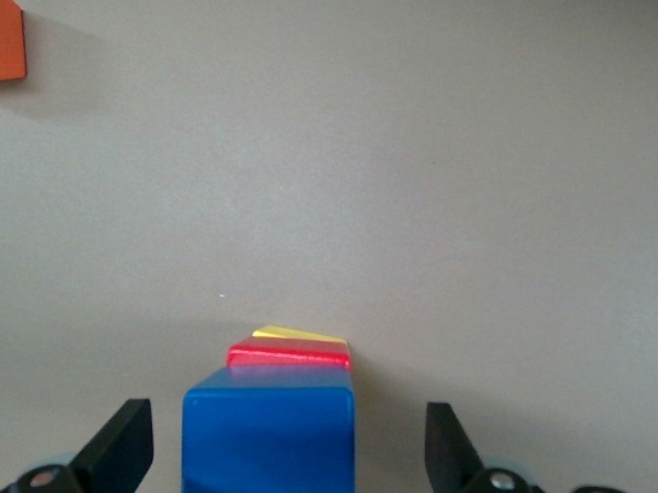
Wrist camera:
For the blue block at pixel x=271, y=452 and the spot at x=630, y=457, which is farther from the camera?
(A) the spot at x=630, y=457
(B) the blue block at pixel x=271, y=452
A
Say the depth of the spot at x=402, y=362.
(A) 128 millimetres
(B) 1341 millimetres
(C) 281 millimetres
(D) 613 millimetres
C
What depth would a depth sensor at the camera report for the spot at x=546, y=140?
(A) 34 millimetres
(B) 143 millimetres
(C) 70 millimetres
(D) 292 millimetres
D
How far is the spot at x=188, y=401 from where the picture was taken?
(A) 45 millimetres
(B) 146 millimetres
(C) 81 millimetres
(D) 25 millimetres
B
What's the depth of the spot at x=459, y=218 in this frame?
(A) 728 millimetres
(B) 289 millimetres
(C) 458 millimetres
B
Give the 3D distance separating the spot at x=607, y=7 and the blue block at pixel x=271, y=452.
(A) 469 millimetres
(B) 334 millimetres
B
